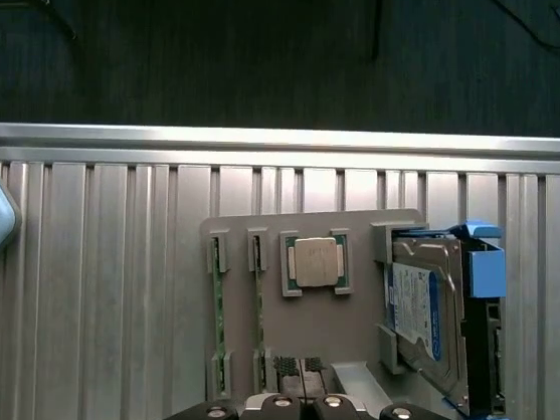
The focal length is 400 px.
(1) The spot at pixel [499, 126] is how far from the camera?
Solution: 127 cm
(2) How far does the spot at pixel [159, 257] lie from the point of view of this shot?
Solution: 37 cm
(3) From the camera, how far is the spot at pixel [176, 20]?
Solution: 124 cm
(4) Straight-line distance, the spot at pixel [176, 20] to the spot at pixel [499, 126]?
Solution: 108 cm
